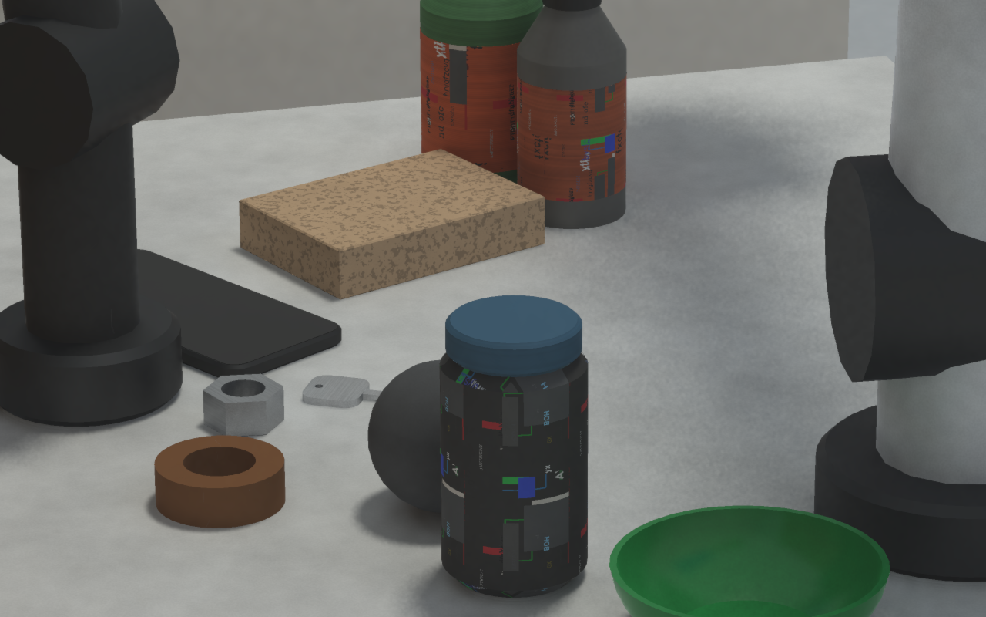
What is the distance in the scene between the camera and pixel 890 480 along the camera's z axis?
6.039 ft

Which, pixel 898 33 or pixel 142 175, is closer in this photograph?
pixel 898 33

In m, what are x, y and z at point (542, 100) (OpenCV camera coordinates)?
(0.025, -0.105, 2.197)

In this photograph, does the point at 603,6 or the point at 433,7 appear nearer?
the point at 433,7

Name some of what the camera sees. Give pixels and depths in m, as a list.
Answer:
- box (391,223): 2.153 m

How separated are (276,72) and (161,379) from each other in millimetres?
526

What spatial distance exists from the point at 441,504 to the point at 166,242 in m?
0.423

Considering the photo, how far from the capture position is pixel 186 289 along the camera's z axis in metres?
2.121

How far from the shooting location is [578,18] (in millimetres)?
2190

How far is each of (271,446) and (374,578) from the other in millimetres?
109

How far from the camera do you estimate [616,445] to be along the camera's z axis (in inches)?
77.30

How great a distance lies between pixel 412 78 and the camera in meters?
2.515

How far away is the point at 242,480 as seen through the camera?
1.884 meters

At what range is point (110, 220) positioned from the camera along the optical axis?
6.465 feet

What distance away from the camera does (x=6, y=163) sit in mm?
2313

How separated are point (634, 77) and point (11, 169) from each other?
1.388 ft

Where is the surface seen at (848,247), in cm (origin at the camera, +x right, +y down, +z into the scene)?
(15.0, -2.6, 183.1)

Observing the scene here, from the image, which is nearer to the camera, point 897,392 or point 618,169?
point 897,392
